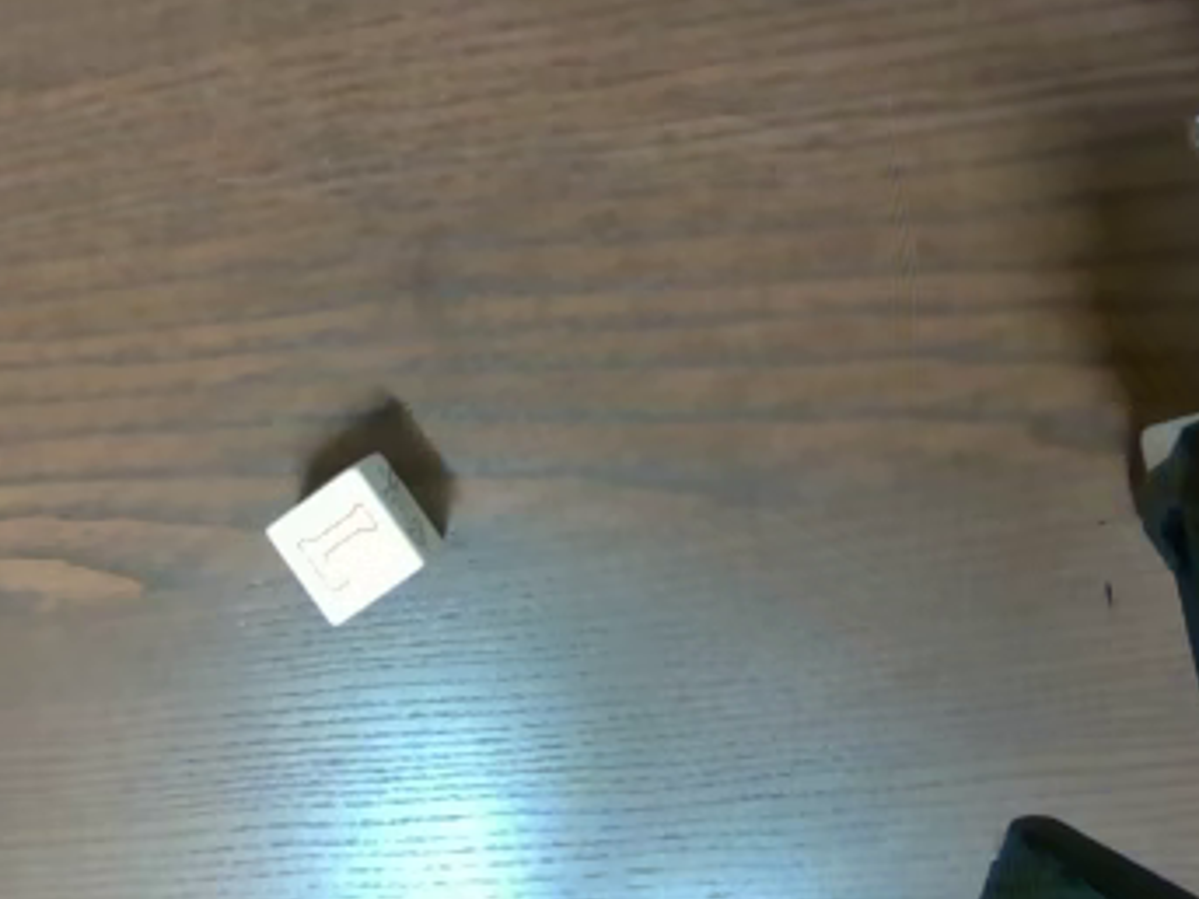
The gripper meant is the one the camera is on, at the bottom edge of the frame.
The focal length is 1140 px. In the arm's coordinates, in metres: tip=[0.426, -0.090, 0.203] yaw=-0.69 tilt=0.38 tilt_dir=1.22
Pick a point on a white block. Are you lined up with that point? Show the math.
White block: at (358, 536)
Where the gripper would land: (548, 525)
Gap right in the picture ≈ -0.045 m
Gap up in the picture ≈ -0.001 m
Picture right, in the arm's axes = (cos(yaw), sin(yaw)) = (cos(-0.69), sin(-0.69)) = (0.771, -0.637)
Picture up, in the arm's axes = (-sin(yaw), cos(yaw)) = (0.637, 0.771)
Move = gap right × picture right + gap up × picture up = -0.045 × (0.771, -0.637) + (-0.001) × (0.637, 0.771) = (-0.035, 0.028) m
Goal = tip + move = (0.426, -0.090) + (-0.035, 0.028) = (0.391, -0.062) m
Length of the move = √((-0.035)² + 0.028²) = 0.045 m
Lined up (within 0.02 m)? 0.045 ≥ 0.02, so no
